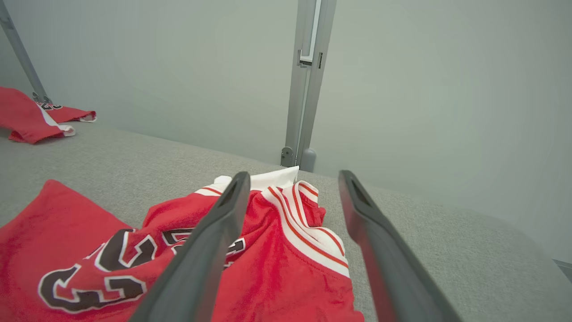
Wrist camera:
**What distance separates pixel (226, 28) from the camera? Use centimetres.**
52.0cm

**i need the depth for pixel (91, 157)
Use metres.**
0.326m

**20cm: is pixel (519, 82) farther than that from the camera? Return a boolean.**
true

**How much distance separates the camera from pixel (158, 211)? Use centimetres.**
22.6cm

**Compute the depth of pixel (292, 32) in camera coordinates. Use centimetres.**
49.8cm

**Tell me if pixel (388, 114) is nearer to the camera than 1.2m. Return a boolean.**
true

